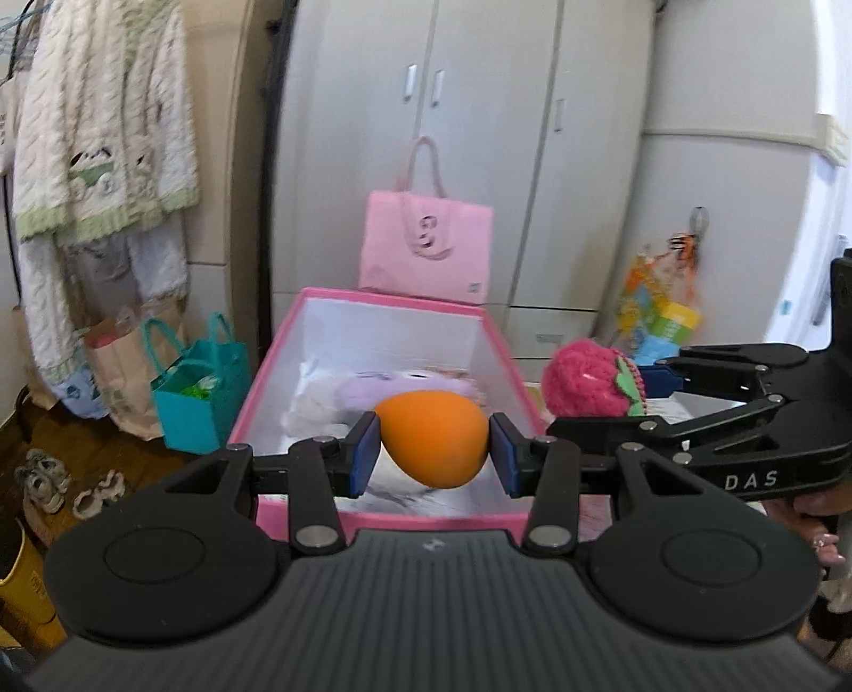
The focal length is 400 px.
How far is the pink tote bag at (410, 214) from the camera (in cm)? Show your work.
True size: about 31.5 cm
Endpoints: (366, 209), (491, 225)
Size in pixels = sqrt((491 - 366)^2 + (225 - 209)^2) = 126 px
Distance from the camera = focal length * true size / size in pixels = 400 * 31.5 / 126 = 100.0 cm
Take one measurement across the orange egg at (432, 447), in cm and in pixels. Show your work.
True size: about 3.7 cm
Endpoints: (432, 391), (432, 487)
Size in pixels = 487 - 391 = 96 px
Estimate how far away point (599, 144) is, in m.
1.025
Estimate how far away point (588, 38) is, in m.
0.865
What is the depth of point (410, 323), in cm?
44.5
